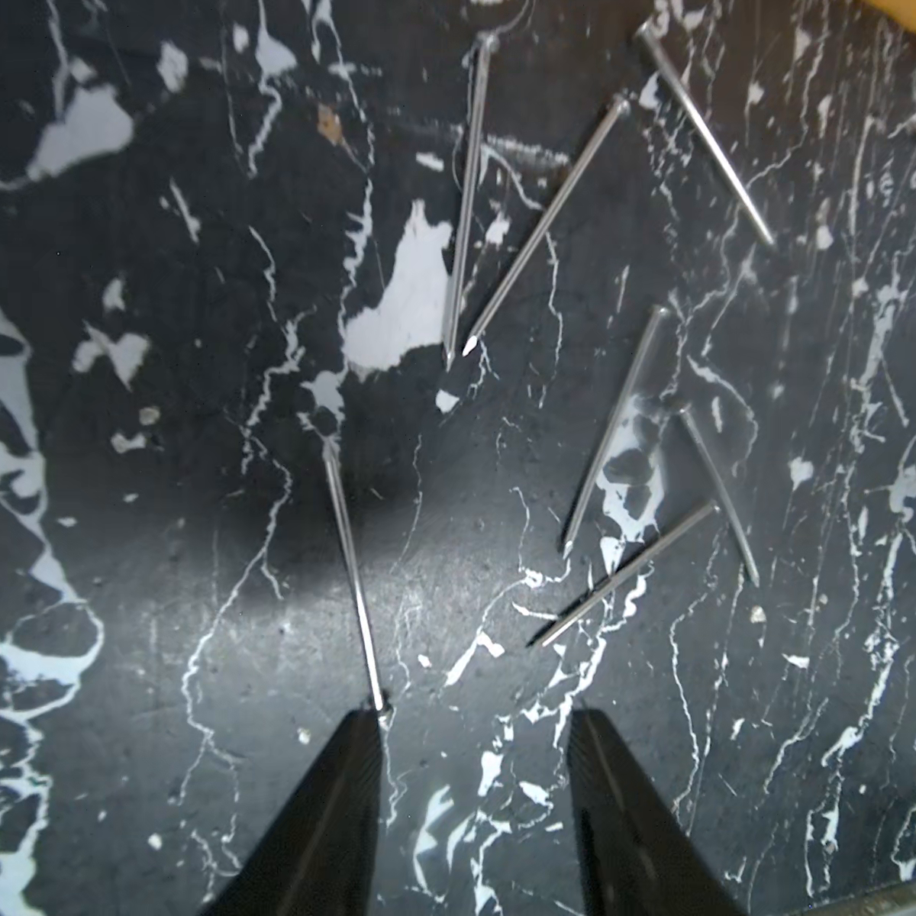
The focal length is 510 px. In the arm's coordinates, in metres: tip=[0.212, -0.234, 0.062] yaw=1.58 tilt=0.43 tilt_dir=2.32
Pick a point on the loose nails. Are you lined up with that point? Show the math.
Loose nails: at (611, 427)
Going straight down, the gripper lands at: (419, 603)
Offset right in the picture: about 0.058 m
Offset up in the picture: about 0.045 m
Picture right, in the arm's axes = (cos(yaw), sin(yaw)) = (cos(1.58), sin(1.58)) = (-0.009, 1.000)
Picture up, in the arm's axes = (-sin(yaw), cos(yaw)) = (-1.000, -0.009)
Move = offset right * picture right + offset up * picture up = 0.058 * (-0.009, 1.000) + 0.045 * (-1.000, -0.009) = (-0.046, 0.058) m
New position = tip + move = (0.212, -0.234) + (-0.046, 0.058) = (0.166, -0.176) m
Length of the move = sqrt((-0.046)^2 + 0.058^2) = 0.074 m
Lined up (within 0.02 m)? 0.074 >= 0.02, so no
